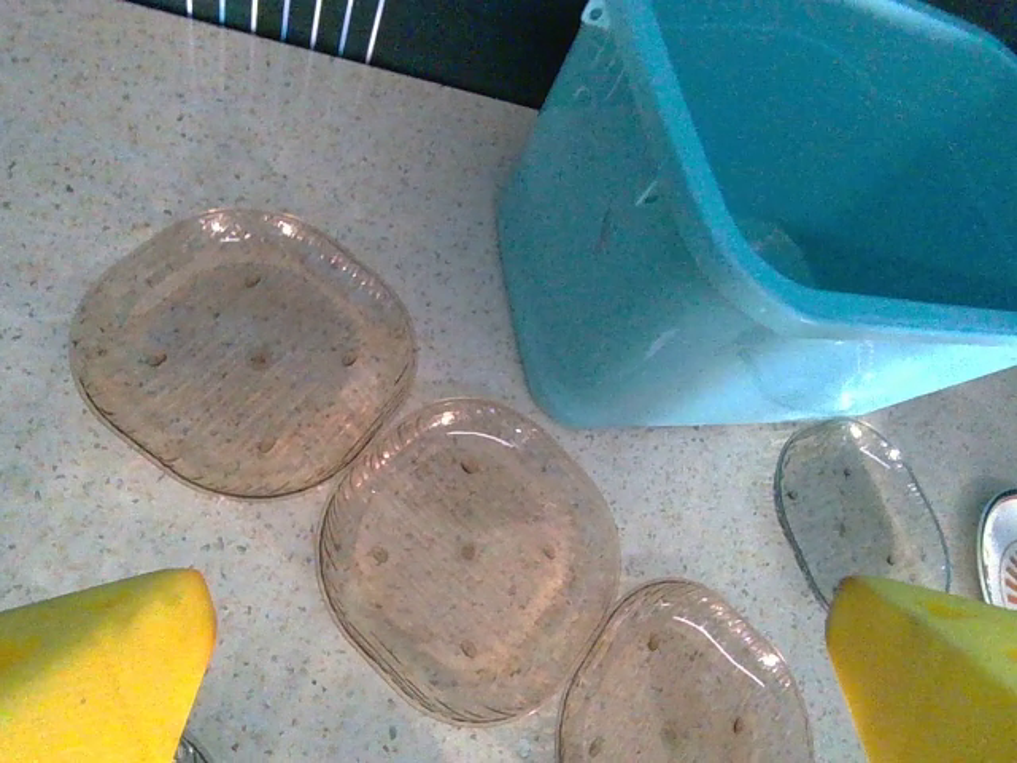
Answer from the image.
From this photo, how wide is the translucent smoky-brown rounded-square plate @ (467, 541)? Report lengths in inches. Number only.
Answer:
6.0
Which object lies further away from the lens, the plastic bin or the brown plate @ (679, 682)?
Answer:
plastic bin
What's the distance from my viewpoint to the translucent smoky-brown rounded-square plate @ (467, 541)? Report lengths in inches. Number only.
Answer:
12.5
